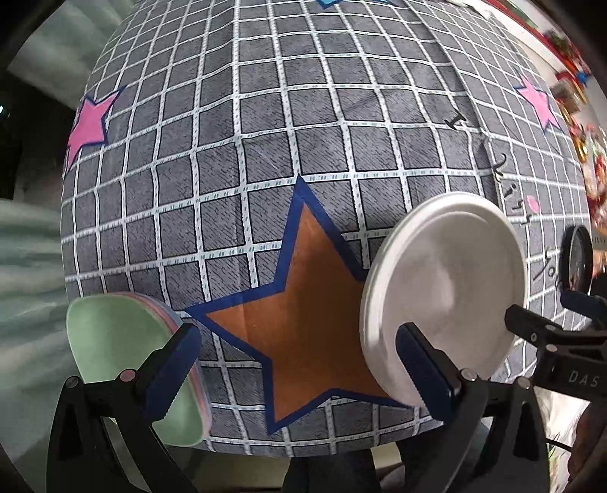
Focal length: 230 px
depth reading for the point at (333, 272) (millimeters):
155
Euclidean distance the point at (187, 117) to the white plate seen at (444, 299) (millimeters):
249
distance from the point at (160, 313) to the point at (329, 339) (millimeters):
117
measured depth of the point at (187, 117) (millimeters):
154
